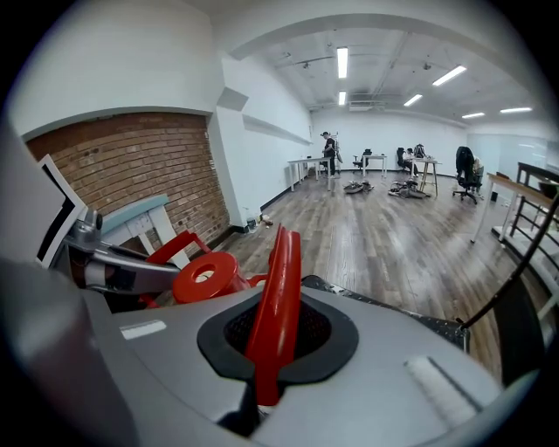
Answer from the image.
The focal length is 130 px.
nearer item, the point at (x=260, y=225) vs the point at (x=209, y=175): the point at (x=209, y=175)
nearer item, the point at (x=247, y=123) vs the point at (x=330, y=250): the point at (x=330, y=250)
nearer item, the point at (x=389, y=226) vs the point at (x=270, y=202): the point at (x=389, y=226)
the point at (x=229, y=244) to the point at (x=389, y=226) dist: 1.8 m
